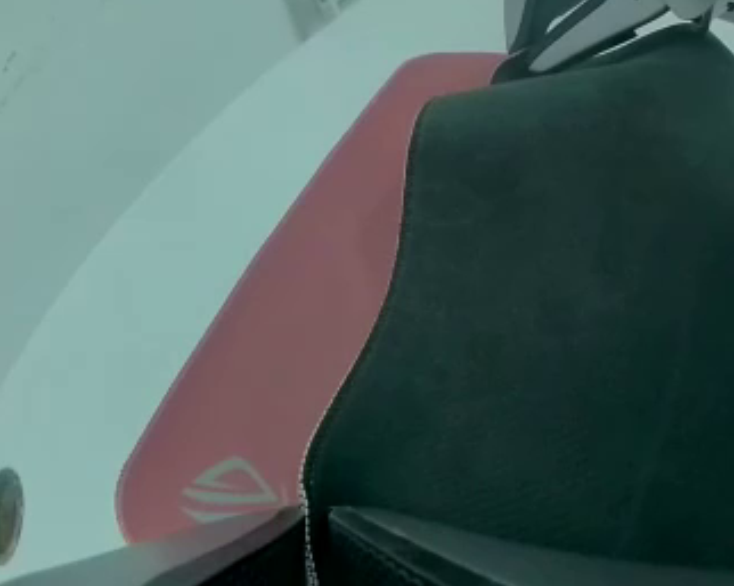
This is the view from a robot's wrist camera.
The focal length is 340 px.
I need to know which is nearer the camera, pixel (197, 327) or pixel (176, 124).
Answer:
pixel (197, 327)
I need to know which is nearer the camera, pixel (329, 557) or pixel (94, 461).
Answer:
pixel (329, 557)
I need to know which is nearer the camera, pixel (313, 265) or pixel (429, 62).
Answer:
pixel (313, 265)
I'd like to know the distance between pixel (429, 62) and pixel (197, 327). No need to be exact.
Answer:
about 28 cm
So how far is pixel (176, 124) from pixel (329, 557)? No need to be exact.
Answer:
about 54 cm
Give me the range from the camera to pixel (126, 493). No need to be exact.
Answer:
about 12 cm
